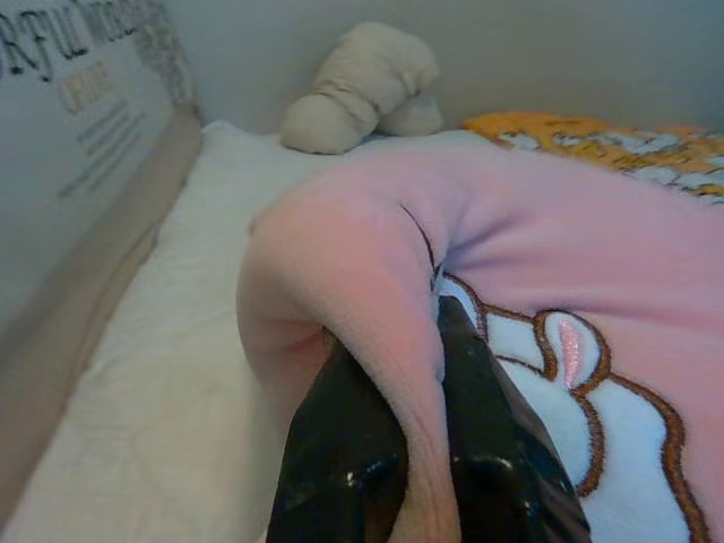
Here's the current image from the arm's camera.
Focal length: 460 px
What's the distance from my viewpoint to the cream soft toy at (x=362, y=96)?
1078 mm
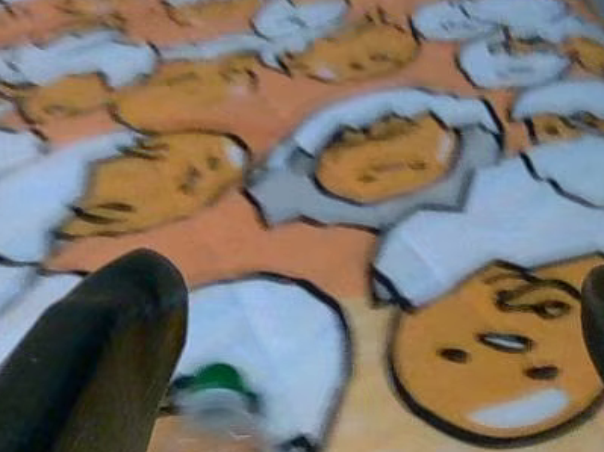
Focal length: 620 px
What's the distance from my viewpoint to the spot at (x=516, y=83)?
530 mm
